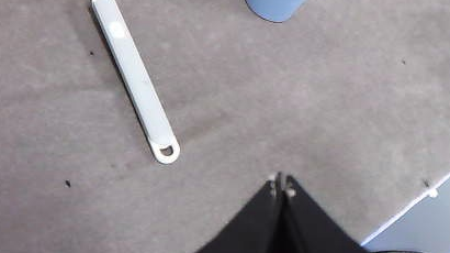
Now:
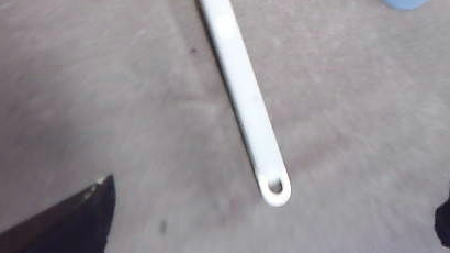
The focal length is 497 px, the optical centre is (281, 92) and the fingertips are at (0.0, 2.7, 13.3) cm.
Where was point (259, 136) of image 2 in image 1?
[151, 113]
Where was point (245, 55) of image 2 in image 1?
[136, 53]
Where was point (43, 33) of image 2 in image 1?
out of view
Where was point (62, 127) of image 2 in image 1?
out of view
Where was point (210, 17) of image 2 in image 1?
[104, 24]
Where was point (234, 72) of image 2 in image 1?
[126, 65]
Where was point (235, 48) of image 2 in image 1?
[127, 47]
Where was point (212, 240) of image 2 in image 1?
[111, 191]
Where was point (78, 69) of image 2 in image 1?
out of view
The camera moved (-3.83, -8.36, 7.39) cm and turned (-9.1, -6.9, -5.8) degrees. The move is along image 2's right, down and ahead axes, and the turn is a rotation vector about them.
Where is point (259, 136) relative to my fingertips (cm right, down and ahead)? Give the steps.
In image 1: (151, 113)
Lens distortion: small
Corrected for the turn = (151, 113) rotated by (9.1, 6.9, 5.8) degrees = (215, 24)
Disparity in y = 24 - 136 = -112 px
Pixels from centre = 24 - 92 = -68 px
Depth = (focal length * move down - pixels from centre * move ahead) / disparity = (497 * (-8.36) - (-68) * 7.39) / (-112) = (-4154.92 - (-502.52)) / (-112) = -3652.4 / (-112) = 32.6 cm
Right of the camera = (x - centre x) * depth / focal length = (259 - 281) * 32.6 / 497 = -1.4 cm
Down from the camera = (y - centre y) * depth / focal length = (136 - 92) * 32.6 / 497 = 2.9 cm
Offset = (right, down, depth) - fingertips = (-1.4, 2.9, 32.6) - (0.0, 2.7, 13.3) = (-1.4, 0.2, 19.3) cm
Between the fingers? no
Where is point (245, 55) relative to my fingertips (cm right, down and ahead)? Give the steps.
In image 1: (136, 53)
Lens distortion: small
Corrected for the turn = (136, 53) rotated by (9.1, 6.9, 5.8) degrees = (205, -38)
Disparity in y = -38 - 55 = -93 px
Pixels from centre = -38 - 92 = -130 px
Depth = (focal length * move down - pixels from centre * move ahead) / disparity = (497 * (-8.36) - (-130) * 7.39) / (-93) = (-4154.92 - (-960.7)) / (-93) = -3194.22 / (-93) = 34.3 cm
Right of the camera = (x - centre x) * depth / focal length = (245 - 281) * 34.3 / 497 = -2.5 cm
Down from the camera = (y - centre y) * depth / focal length = (55 - 92) * 34.3 / 497 = -2.6 cm
Offset = (right, down, depth) - fingertips = (-2.5, -2.6, 34.3) - (0.0, 2.7, 13.3) = (-2.5, -5.3, 21.0) cm
Between the fingers? no
